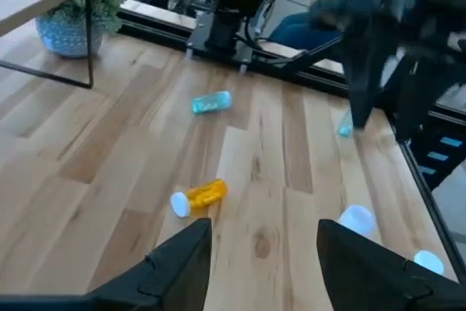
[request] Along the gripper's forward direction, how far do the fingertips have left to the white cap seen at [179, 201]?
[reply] 215 mm
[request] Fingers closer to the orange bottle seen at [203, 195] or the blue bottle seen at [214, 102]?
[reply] The orange bottle
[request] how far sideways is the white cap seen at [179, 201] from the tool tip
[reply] Left by 78 mm
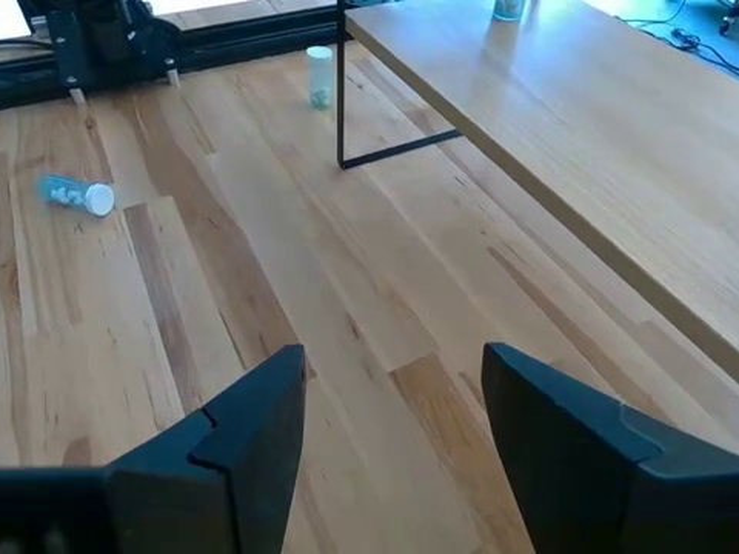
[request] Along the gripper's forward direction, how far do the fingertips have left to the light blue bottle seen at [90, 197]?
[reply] 326 mm
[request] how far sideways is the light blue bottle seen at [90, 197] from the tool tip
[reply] Left by 239 mm
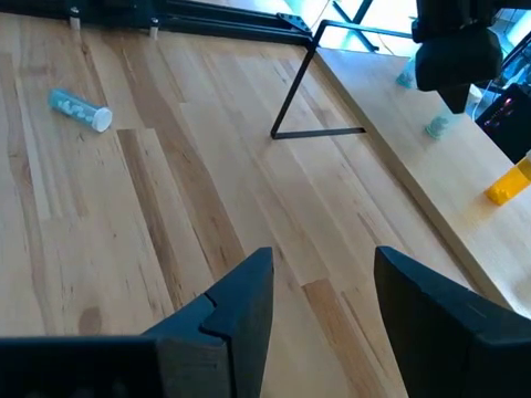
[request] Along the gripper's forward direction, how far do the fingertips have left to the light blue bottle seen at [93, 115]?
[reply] 308 mm
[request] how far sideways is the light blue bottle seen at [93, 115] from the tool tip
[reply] Left by 237 mm
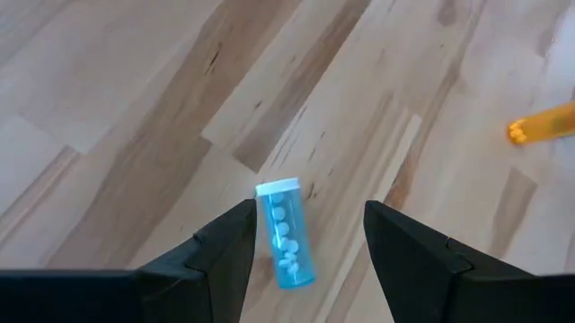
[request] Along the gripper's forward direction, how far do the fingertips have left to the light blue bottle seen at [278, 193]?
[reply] 69 mm
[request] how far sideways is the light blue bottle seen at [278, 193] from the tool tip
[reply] Left by 17 mm
